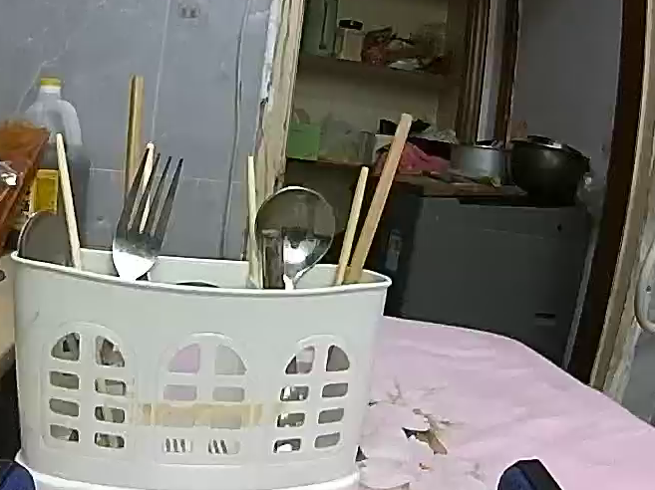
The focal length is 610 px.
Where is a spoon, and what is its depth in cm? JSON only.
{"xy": [292, 226], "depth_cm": 31.7}
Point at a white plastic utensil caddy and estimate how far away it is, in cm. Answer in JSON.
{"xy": [164, 397], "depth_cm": 27.0}
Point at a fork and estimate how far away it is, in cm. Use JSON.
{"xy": [148, 204], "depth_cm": 30.7}
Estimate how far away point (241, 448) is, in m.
0.283
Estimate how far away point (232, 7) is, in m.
0.850
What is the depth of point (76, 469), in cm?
27.8
